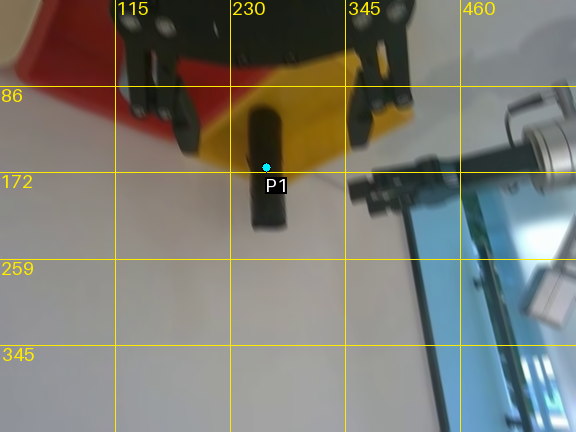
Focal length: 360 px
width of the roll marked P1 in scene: 4.2 centimeters
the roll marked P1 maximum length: 16.2 centimeters
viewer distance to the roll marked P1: 43.8 centimeters
